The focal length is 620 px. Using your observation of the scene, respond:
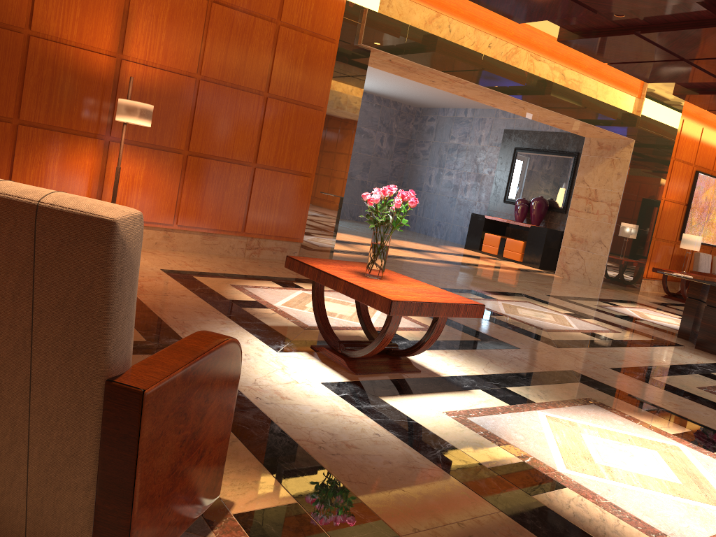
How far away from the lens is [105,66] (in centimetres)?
595

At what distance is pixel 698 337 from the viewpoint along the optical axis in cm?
673

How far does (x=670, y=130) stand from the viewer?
38.4 feet

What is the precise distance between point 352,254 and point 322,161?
217 cm

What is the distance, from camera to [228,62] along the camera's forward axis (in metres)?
6.64

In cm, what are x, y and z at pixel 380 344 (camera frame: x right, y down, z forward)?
(13, 58, 355)

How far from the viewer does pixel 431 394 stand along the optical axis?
3532 mm

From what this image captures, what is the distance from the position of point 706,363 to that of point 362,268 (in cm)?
394

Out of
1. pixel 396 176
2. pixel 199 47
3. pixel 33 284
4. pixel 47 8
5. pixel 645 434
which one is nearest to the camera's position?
pixel 33 284

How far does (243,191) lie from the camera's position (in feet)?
23.0

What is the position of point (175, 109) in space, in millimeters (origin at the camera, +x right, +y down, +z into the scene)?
(-1891, -1389, 6408)

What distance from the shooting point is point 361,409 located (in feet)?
10.2

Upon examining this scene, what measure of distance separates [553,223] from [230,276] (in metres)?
9.50

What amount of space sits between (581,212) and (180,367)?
37.4 ft

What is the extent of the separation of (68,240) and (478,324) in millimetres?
4891

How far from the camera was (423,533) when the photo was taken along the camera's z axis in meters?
2.08

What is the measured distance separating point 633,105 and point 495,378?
8.68 meters

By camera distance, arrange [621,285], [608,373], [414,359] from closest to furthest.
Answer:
[414,359]
[608,373]
[621,285]

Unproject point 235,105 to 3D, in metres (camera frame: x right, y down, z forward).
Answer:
(-1.33, -1.51, 6.77)

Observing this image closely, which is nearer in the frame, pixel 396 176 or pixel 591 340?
pixel 591 340

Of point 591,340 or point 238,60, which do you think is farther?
point 238,60

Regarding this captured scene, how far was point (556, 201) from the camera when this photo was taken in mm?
13566

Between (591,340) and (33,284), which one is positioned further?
(591,340)
